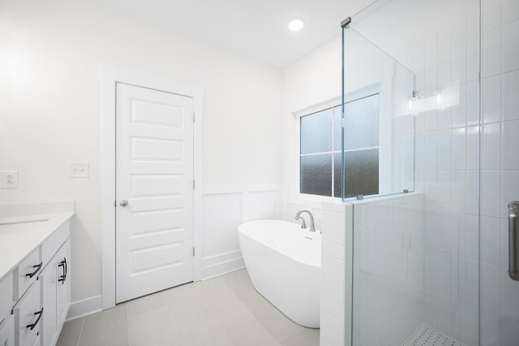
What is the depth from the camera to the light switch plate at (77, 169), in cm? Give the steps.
Edge pixels: (68, 169), (89, 169)
Physical size across the view ~ 17.0 cm
Size in pixels = 89 - 68 = 21 px
Focal length ~ 210 px
Distance from the camera = focal length * physical size / size in pixels = 210 * 17.0 / 21 = 170.0 cm
